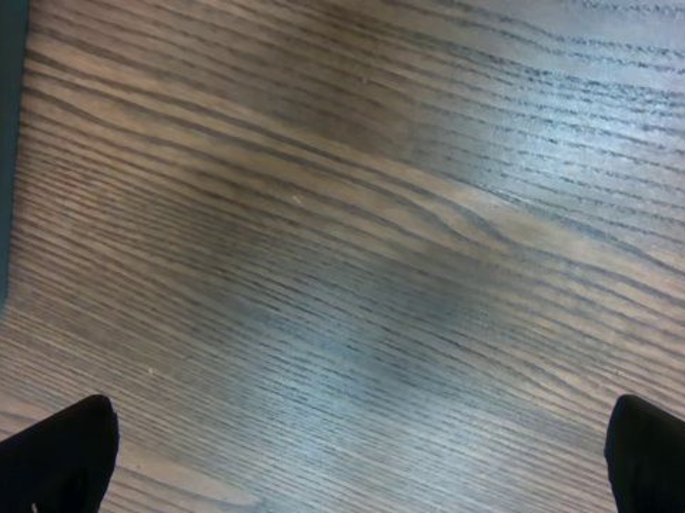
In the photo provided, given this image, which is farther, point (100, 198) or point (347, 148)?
point (100, 198)

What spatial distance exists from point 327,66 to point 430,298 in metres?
0.09

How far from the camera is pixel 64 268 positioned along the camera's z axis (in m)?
0.20

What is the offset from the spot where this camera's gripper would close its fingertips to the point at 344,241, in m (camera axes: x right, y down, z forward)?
(-0.001, -0.040, 0.078)

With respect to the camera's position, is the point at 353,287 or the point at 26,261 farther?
the point at 26,261

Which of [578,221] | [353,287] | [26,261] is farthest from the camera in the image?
[26,261]

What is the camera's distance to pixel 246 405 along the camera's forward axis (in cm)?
20.1

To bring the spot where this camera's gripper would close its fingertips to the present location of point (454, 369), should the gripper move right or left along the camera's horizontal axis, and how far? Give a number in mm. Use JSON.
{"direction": "right", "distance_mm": 42}

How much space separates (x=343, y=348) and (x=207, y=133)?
0.10m

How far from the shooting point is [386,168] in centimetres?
16.3

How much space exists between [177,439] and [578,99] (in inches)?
8.41

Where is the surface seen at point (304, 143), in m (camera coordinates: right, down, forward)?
(-0.013, -0.040, 0.166)

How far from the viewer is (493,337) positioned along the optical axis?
0.17m

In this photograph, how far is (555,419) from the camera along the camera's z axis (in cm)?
17.9

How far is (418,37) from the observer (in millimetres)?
150

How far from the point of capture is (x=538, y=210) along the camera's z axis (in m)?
0.16

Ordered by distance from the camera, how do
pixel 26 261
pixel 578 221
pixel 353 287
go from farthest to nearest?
pixel 26 261, pixel 353 287, pixel 578 221

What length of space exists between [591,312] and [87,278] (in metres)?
0.20

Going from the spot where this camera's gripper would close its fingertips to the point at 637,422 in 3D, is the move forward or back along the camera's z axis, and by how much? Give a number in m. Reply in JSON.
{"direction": "back", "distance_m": 0.017}

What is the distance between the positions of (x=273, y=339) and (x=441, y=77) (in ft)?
0.39

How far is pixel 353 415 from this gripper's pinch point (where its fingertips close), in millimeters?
104

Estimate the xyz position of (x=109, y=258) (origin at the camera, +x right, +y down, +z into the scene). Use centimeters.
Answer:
(-9.6, 0.1, 19.3)

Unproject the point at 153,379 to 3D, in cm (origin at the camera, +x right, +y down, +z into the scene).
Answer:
(-8.3, 5.5, 20.6)

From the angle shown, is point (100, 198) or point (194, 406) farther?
point (194, 406)

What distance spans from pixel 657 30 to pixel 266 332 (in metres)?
0.17

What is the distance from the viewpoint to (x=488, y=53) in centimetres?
14.8

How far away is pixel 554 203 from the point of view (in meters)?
0.16
